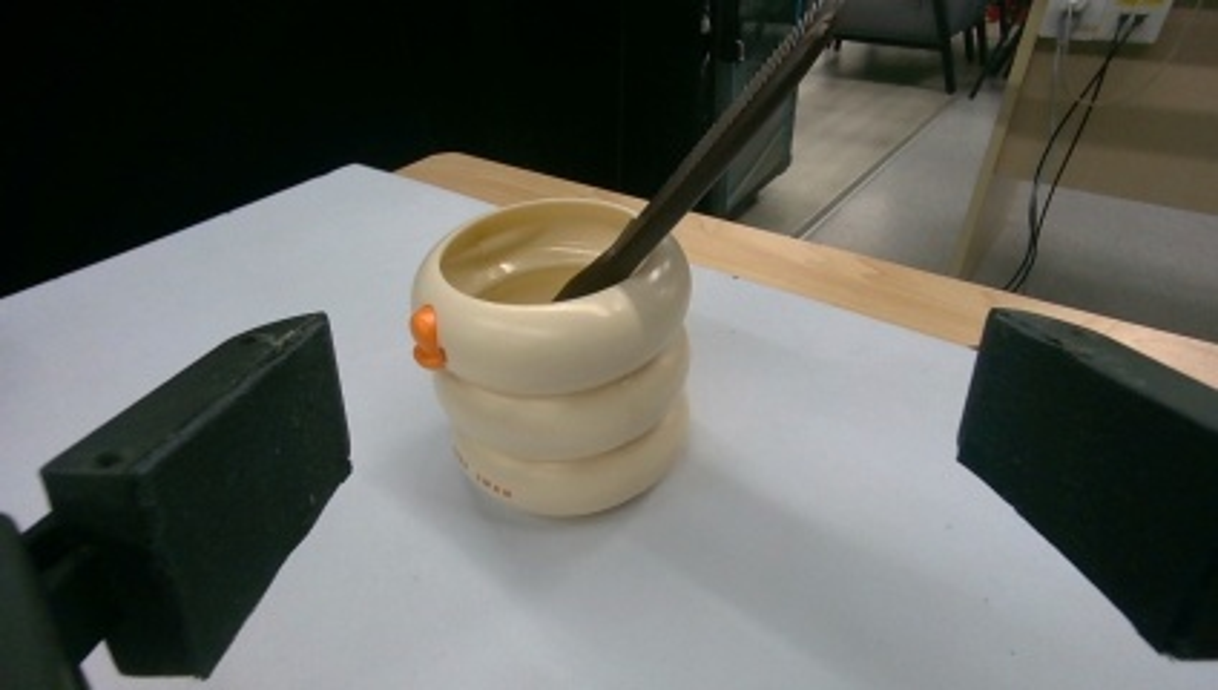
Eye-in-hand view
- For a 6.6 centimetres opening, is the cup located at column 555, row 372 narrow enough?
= No.
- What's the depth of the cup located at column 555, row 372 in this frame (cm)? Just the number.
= 20.0
